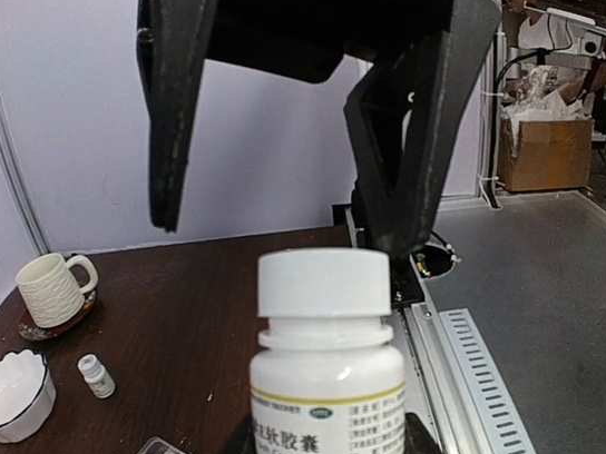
Along the viewing direction, how far away is the point at x=101, y=417?
Answer: It's about 35.0 centimetres away.
What's the camera depth reading for the point at x=133, y=129?
Answer: Somewhere near 66.8 centimetres.
Say which is nearer to the lens: the point at x=315, y=383 or the point at x=20, y=59.
Answer: That would be the point at x=315, y=383.
How far away does the point at x=528, y=321 sit from the point where this was shot?
Answer: It's 39.4 centimetres away.
what's the real distance the point at x=27, y=55 to the point at x=528, y=321
Answer: 100.1 centimetres
